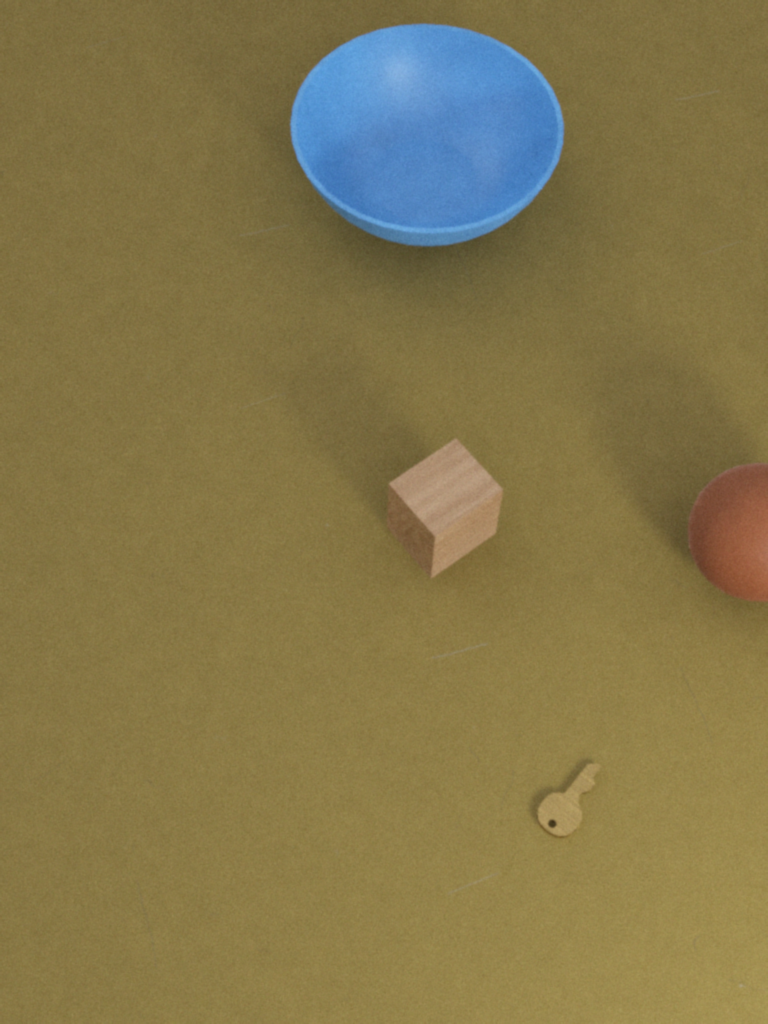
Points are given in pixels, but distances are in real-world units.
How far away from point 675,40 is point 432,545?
0.397 meters

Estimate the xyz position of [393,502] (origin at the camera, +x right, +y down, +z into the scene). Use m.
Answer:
(0.005, -0.005, 0.735)

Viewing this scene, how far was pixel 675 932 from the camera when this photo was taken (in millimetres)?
674

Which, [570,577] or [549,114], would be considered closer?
[570,577]

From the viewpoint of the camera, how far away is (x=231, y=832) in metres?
0.691

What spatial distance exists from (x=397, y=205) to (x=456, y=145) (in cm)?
5.6

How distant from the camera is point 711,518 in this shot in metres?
0.711

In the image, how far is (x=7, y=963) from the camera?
2.174 ft

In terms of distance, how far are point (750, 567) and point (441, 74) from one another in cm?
35.4

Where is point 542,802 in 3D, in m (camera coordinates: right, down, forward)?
(0.073, 0.134, 0.697)

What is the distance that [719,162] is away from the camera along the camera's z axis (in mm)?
881

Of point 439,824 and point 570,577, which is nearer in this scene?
point 439,824

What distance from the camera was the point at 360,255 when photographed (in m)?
0.845

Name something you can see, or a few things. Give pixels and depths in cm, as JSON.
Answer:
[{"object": "block", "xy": [443, 507], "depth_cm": 71.9}]

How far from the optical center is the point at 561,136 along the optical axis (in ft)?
2.697

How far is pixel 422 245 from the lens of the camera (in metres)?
0.820

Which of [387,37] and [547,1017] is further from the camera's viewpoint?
[387,37]

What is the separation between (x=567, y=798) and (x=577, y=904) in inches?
1.89
